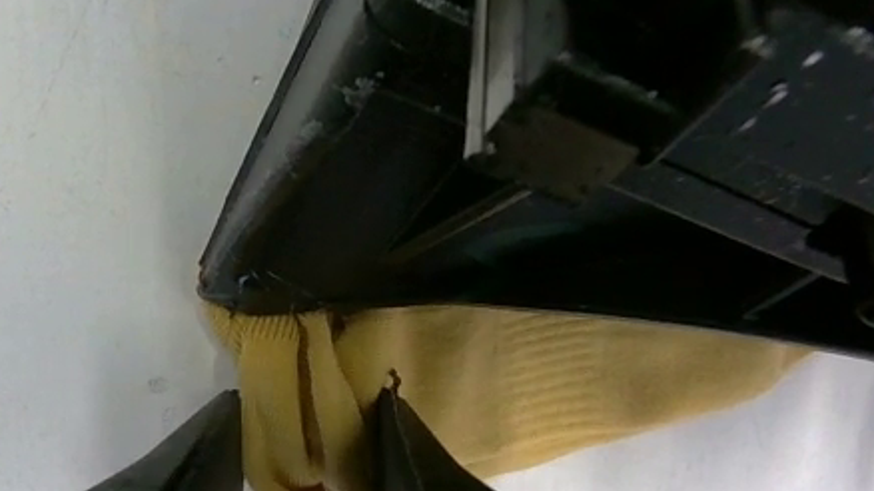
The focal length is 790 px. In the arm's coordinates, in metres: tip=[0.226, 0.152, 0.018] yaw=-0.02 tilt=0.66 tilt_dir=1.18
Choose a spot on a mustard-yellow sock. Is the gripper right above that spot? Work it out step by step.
Mustard-yellow sock: pixel (513, 390)
Spot straight below the gripper: (309, 412)
Gap right in the picture ≈ 0.042 m
Gap up in the picture ≈ 0.001 m
Picture right, in the arm's axes = (cos(yaw), sin(yaw)) = (cos(-0.02), sin(-0.02)) = (1.000, -0.020)
Picture up, in the arm's axes = (-sin(yaw), cos(yaw)) = (0.020, 1.000)
Move = gap right · picture right + gap up · picture up = 0.042 · (1.000, -0.020) + 0.001 · (0.020, 1.000) = (0.042, 0.000) m
New position = tip + move = (0.226, 0.152) + (0.042, 0.000) = (0.268, 0.152) m
Distance to move = √(0.042² + 0.000²) = 0.042 m
Lined up (within 0.02 m)? 0.042 ≥ 0.02, so no
